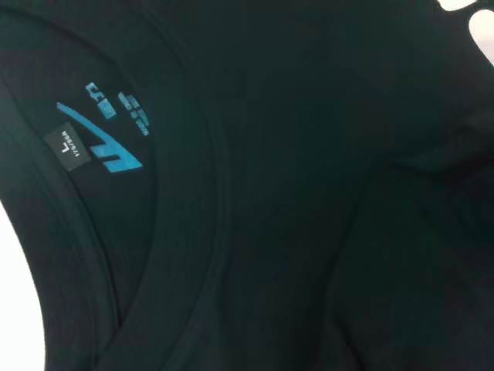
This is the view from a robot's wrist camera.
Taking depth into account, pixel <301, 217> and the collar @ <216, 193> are 0.035m apart.
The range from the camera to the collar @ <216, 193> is 0.185m.
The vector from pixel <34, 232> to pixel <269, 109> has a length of 0.103m.
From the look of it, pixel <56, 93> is 0.182m from the camera.
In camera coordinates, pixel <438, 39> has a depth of 0.192m.
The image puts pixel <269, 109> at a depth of 0.188m.
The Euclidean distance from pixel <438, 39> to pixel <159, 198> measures 0.130m.
